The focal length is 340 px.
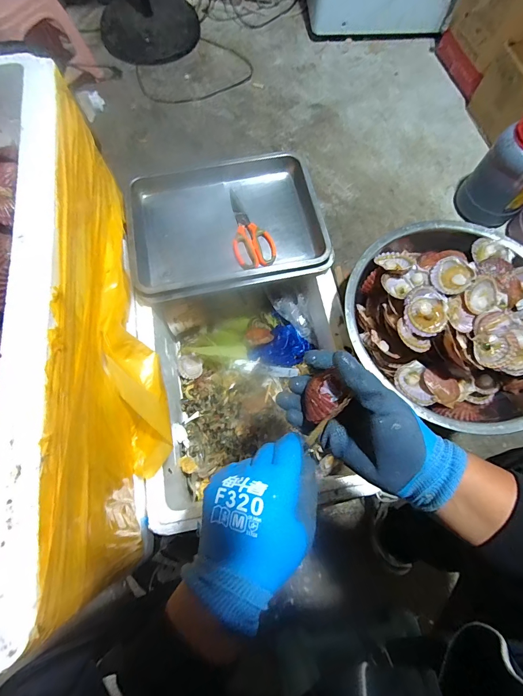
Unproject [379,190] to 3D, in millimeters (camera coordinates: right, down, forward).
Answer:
(381, -510, 1098)

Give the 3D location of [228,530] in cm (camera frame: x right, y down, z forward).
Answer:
(-2.6, 14.7, 27.3)

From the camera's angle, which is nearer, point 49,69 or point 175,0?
point 49,69

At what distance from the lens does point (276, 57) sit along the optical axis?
52.66 inches

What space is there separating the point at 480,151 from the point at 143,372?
1349 mm

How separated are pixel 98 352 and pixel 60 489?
0.178 metres

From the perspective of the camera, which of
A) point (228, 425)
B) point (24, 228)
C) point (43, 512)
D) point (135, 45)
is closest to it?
point (43, 512)

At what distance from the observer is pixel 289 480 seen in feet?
0.946

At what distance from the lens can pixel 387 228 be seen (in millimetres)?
1061

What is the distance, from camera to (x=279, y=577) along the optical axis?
0.268m

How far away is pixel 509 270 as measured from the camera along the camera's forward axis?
0.585m

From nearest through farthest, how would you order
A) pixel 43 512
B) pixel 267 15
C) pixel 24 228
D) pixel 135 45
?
pixel 43 512 < pixel 24 228 < pixel 135 45 < pixel 267 15

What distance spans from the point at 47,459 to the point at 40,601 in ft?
0.351

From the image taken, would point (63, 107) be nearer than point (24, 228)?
No

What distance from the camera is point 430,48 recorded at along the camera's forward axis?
1394 millimetres

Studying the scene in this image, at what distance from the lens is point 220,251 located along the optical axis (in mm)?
697

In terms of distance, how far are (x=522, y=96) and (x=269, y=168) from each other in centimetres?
90.7

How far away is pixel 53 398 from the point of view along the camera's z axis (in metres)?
0.321

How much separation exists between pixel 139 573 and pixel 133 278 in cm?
60.9

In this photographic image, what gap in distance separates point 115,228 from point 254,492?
1.614 feet

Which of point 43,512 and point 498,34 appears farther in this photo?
point 498,34

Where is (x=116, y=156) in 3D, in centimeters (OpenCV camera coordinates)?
(-48.5, -64.0, 113.0)

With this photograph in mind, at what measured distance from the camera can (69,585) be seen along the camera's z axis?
305 millimetres
